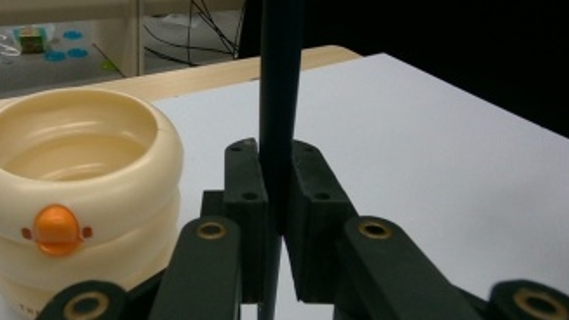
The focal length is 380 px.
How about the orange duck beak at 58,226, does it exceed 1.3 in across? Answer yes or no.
No
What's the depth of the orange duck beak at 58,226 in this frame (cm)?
14.6 cm
